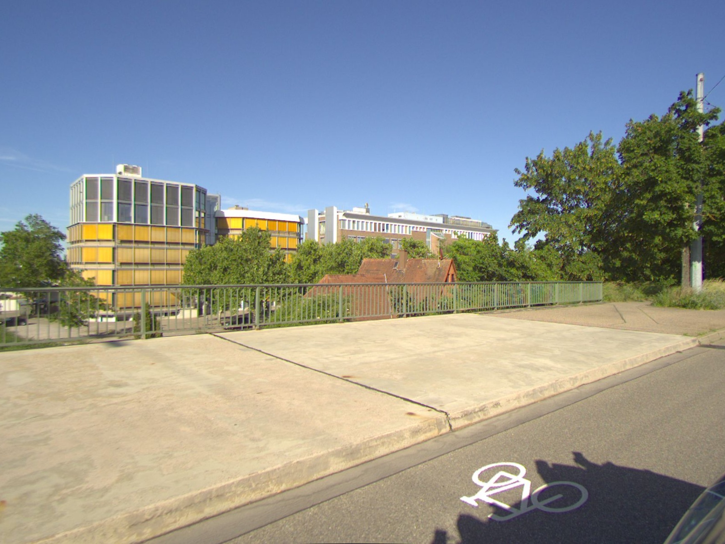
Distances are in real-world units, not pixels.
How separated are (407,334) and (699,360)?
522cm

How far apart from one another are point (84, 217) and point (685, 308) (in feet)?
258

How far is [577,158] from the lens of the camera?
27155 mm

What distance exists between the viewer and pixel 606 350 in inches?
315

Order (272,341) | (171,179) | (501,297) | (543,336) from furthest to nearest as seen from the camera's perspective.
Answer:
(171,179)
(501,297)
(543,336)
(272,341)

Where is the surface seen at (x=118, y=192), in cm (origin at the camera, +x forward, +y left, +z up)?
(7130, 3901, 1220)

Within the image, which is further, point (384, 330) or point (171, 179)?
point (171, 179)

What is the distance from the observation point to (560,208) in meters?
30.5

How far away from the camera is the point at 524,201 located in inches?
1264

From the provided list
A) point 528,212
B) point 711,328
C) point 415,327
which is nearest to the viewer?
point 415,327

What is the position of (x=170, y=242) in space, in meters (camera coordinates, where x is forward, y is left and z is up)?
(76.75, 32.84, 4.83)

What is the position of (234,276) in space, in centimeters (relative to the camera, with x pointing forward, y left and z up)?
(5650, 1604, -51)

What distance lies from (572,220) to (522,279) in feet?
39.8

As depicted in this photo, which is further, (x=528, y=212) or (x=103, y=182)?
(x=103, y=182)

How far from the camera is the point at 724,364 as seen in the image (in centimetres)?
769

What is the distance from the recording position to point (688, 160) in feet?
69.7

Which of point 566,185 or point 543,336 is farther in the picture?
point 566,185

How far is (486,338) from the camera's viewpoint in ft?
29.8

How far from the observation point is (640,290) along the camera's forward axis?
24.5 m

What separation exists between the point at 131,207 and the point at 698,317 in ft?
251

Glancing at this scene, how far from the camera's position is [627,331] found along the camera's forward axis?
10556mm

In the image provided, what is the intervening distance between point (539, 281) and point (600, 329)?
8097 mm

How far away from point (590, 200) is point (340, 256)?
4167cm
